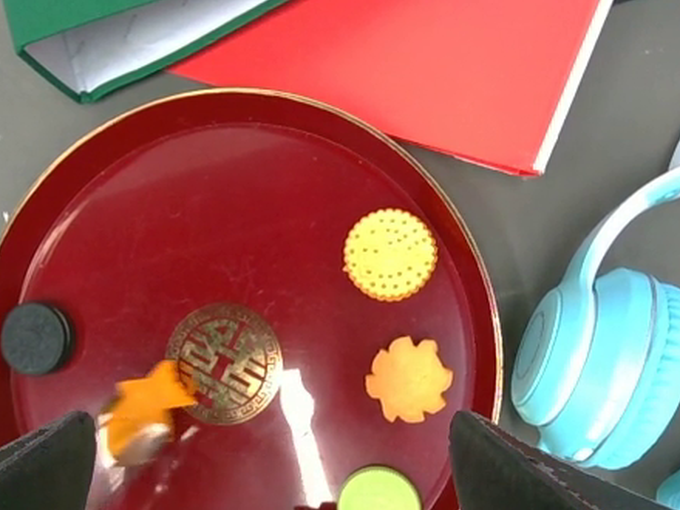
Which direction in the image should the orange cookie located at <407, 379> move to be in line with the gripper? Select right or left.
A: right
B: left
B: left
Is moving left what the red plate located at <215, 201> must do to come in line with the stationary gripper?
A: Yes
B: No
B: No
I need the red plate located at <215, 201> at the red folder. Do I move it left or right in the picture?
A: right
B: left
A: right
To get the orange cookie to the red folder, which way does it have to go in the frame: down or up?
A: down
B: up
B: up
As the frame is displayed, does the red plate located at <215, 201> sit down or up from the orange cookie?
A: up
B: down
A: up
